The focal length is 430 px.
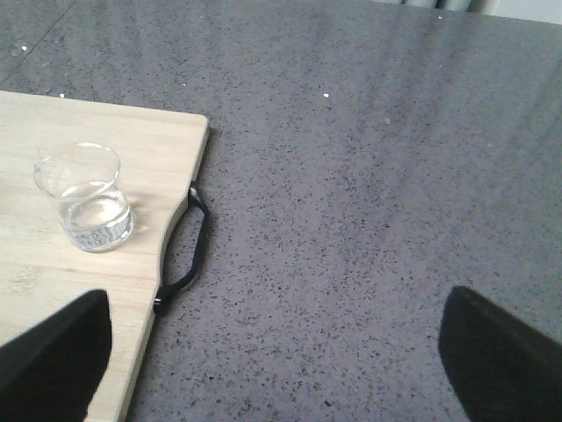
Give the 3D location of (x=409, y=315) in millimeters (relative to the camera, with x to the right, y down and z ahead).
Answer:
(88, 80, 305)

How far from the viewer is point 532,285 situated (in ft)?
1.090

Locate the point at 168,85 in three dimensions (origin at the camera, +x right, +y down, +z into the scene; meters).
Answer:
(-0.123, -0.122, 0.455)

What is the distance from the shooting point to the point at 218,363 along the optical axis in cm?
27.1

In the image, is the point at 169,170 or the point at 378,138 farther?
the point at 378,138

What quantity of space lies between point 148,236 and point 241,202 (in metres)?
0.083

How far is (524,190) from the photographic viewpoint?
15.81 inches

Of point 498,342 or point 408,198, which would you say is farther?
point 408,198

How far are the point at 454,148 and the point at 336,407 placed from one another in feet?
0.931

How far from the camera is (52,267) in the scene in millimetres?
284

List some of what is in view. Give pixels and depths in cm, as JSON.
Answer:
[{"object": "counter", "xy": [370, 175], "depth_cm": 39.5}]

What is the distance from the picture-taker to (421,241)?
350 mm

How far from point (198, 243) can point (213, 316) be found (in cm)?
5.3

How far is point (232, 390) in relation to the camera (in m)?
0.261

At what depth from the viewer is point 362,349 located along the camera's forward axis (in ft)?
0.936

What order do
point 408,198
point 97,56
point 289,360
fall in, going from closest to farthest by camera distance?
1. point 289,360
2. point 408,198
3. point 97,56

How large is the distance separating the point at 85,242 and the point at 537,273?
33.6 cm

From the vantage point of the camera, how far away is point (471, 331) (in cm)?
10.2
